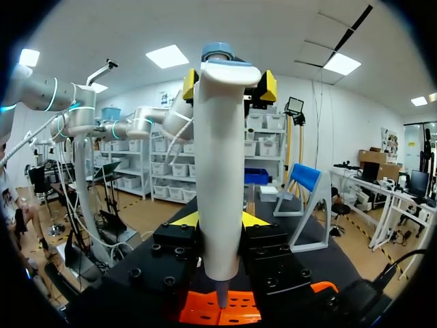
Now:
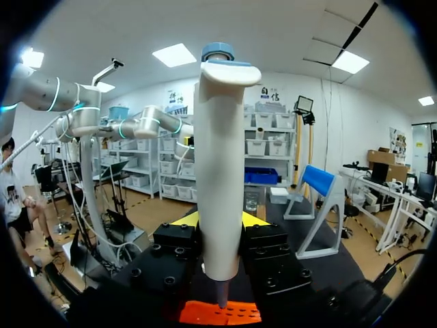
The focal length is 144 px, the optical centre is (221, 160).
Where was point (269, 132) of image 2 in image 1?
[259, 133]
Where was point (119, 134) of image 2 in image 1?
[112, 134]
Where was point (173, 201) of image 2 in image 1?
[165, 202]
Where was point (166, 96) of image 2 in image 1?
[158, 97]
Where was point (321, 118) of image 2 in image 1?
[311, 119]
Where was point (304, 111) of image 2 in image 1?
[295, 112]
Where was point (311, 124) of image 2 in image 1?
[301, 125]
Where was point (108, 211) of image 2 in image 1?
[101, 212]
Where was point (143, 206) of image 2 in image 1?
[135, 207]
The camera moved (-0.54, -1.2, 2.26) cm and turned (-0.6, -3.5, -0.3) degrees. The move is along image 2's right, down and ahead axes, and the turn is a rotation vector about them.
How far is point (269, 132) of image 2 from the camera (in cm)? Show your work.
Match in image 1: (259, 133)
Lens distortion: small
Without the rotation = (259, 133) rotated by (0.6, 3.5, 0.3) degrees = (269, 131)
Shift in y = 131 − 132 = -1 px, too small to triangulate
Depth by eye ≈ 222.6 cm
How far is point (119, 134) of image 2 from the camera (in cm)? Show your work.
Match in image 1: (112, 134)
Lens distortion: too large to triangulate
Depth by eye ≈ 74.0 cm
